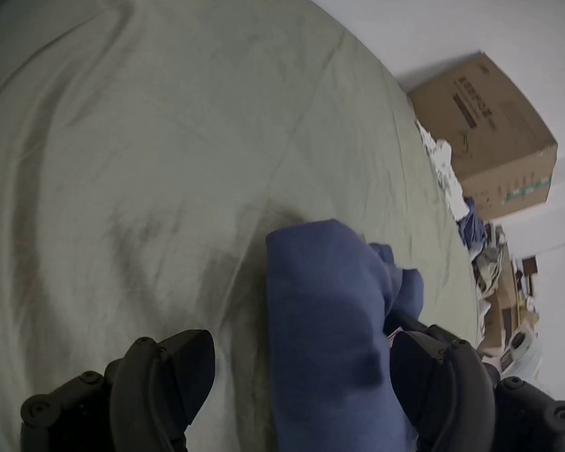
Question: Point 286,203 is how far from the camera?
1: 29.5cm
2: 52.2cm
3: 16.6cm
Answer: 3

Question: which one closer to camera, point 417,237 or point 318,146?
1: point 417,237
2: point 318,146
Answer: 2

Question: distance from camera to point 253,365?
1: 11.4cm
2: 19.9cm
Answer: 1

Question: Can you measure point 269,382 to point 318,146?
1: 8.2cm
2: 20.7cm
3: 13.0cm
4: 5.1cm
Answer: 2

